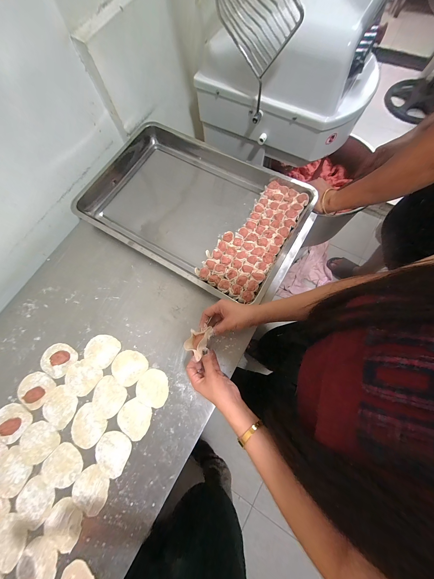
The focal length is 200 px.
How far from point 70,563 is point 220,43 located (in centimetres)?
121.2

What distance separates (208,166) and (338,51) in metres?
0.39

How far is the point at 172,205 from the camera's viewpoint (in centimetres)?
60.4

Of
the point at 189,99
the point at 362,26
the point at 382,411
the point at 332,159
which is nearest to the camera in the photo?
the point at 382,411

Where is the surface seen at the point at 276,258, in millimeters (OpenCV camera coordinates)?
(148, -78, 495)

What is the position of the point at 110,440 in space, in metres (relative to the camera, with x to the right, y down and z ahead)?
(-0.229, 0.326, 0.426)

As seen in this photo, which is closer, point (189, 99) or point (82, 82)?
point (82, 82)

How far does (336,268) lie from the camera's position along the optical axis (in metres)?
1.26

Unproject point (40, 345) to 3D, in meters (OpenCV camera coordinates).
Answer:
(-0.442, 0.140, 0.496)

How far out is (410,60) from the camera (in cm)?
160.1

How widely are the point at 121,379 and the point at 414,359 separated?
511 millimetres

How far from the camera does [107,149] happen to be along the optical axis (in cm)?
61.0

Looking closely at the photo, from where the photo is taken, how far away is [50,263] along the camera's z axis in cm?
55.8

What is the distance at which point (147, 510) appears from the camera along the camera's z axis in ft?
1.26

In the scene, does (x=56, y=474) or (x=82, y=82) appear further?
(x=82, y=82)

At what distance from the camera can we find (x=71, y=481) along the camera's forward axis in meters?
0.41

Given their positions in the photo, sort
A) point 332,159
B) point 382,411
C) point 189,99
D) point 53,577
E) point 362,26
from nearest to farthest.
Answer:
1. point 382,411
2. point 53,577
3. point 362,26
4. point 189,99
5. point 332,159

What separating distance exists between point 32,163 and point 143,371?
59.4cm

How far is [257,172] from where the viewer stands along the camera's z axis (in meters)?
0.56

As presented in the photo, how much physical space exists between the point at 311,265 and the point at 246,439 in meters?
1.22

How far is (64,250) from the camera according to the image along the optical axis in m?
0.57

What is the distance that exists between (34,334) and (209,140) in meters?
0.89

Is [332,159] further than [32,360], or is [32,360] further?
[332,159]
